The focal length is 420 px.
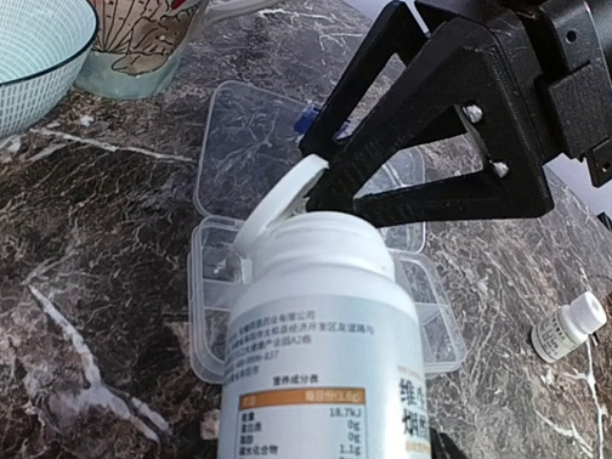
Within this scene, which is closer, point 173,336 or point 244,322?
point 244,322

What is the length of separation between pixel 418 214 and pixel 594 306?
18.2 centimetres

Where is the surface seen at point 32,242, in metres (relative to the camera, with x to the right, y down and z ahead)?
(-0.105, 0.004, 0.137)

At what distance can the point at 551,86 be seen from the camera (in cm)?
9.1

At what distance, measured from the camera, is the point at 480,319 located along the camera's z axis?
238mm

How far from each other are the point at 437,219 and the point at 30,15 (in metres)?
0.207

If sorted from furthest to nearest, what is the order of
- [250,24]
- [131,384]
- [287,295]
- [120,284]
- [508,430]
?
[250,24]
[508,430]
[120,284]
[131,384]
[287,295]

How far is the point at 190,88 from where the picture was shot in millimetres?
248

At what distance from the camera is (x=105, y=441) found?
0.356 ft

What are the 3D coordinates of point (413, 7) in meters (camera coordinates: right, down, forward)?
(0.178, -0.372, 0.616)

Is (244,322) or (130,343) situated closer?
(244,322)

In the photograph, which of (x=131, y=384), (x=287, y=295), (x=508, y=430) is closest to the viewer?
(x=287, y=295)

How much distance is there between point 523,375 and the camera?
22.4cm

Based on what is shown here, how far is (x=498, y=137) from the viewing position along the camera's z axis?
10.7 centimetres

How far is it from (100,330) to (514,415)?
0.698 feet

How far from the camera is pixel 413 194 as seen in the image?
0.441 feet

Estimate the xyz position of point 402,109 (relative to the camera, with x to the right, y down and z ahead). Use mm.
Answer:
(27, -33, 110)

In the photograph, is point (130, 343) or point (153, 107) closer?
point (130, 343)

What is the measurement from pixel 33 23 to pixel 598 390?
44.1 centimetres

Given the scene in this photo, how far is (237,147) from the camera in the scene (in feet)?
0.761

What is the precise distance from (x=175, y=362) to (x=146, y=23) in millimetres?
156

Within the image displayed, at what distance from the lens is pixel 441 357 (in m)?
0.200

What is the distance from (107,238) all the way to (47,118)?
3.15 inches
